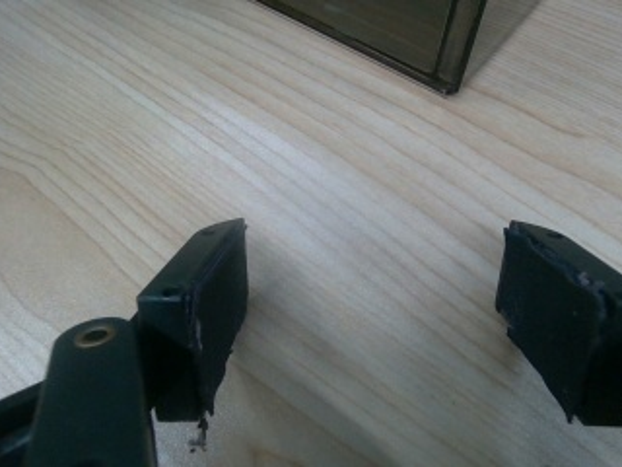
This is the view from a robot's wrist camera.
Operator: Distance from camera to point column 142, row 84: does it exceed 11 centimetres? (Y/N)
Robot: Y
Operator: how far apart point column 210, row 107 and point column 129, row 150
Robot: approx. 2.9 centimetres
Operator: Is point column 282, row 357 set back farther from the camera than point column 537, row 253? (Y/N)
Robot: Y
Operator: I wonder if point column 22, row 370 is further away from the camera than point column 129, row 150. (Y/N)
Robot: N
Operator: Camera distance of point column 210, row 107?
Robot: approx. 14.1 centimetres
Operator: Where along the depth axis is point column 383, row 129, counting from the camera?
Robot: approx. 13.3 centimetres
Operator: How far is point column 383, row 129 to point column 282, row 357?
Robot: approx. 7.6 centimetres
